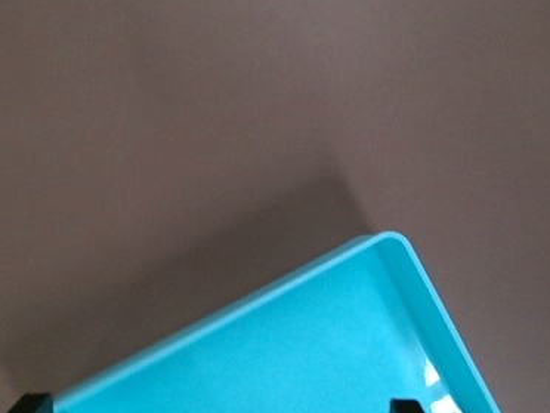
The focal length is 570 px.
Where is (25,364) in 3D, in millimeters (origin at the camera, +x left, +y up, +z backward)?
(214, -136, -485)

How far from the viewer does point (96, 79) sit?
475mm

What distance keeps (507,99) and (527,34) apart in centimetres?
5.6

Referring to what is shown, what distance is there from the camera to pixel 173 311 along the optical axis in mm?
483

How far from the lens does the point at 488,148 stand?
1.561 ft

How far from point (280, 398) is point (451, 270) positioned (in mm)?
180

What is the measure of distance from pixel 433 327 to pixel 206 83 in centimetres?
26.5

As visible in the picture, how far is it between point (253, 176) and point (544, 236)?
0.812ft

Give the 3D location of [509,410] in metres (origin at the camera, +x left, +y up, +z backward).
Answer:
(-0.198, -0.172, -0.485)

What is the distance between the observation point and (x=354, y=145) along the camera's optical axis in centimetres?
47.6

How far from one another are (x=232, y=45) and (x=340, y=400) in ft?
1.019

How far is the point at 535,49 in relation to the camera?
47.2 cm

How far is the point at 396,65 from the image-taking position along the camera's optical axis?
1.553ft

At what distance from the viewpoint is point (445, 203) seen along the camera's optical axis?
478mm

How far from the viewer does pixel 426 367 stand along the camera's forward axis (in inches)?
19.00

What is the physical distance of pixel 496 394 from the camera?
1.590ft

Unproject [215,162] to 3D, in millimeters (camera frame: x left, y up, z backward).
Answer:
(50, 37, -477)

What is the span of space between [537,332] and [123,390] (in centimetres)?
35.3
